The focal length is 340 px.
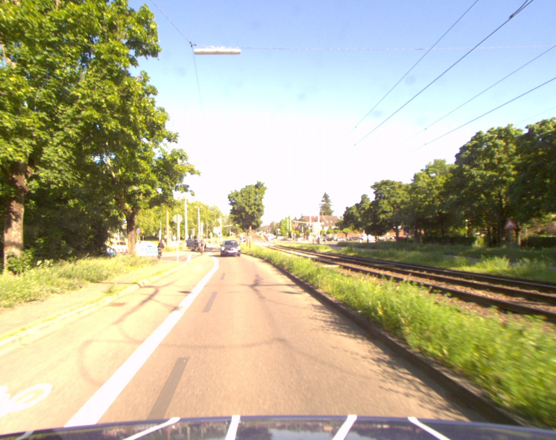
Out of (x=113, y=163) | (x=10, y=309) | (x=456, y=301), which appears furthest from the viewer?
(x=113, y=163)

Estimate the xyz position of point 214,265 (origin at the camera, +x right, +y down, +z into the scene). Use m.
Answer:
(-4.35, 2.98, 21.96)

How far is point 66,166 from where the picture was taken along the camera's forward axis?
10494 mm

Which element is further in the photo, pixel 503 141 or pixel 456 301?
pixel 503 141

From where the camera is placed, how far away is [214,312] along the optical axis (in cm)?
772

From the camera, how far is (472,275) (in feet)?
50.9

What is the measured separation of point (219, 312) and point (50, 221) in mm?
15622

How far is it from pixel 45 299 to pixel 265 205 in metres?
37.2

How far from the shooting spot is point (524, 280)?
1307 cm

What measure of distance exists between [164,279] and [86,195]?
11.8 m

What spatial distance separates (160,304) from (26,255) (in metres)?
4.41

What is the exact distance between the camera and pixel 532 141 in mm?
29762

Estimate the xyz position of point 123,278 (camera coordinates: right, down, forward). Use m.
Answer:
(-6.63, 2.45, 13.74)

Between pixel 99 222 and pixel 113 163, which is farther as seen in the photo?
pixel 99 222

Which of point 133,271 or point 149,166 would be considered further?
point 149,166

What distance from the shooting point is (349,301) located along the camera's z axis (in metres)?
7.73

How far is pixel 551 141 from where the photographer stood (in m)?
28.3

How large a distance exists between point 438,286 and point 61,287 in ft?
41.8

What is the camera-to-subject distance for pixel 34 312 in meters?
7.17

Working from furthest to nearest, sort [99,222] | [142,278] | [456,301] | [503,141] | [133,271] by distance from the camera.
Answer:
[503,141]
[99,222]
[133,271]
[142,278]
[456,301]

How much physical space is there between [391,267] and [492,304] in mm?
11325

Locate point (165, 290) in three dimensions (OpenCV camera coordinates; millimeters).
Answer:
(-4006, 2444, 11474)

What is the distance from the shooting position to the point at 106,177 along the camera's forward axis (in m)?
20.0
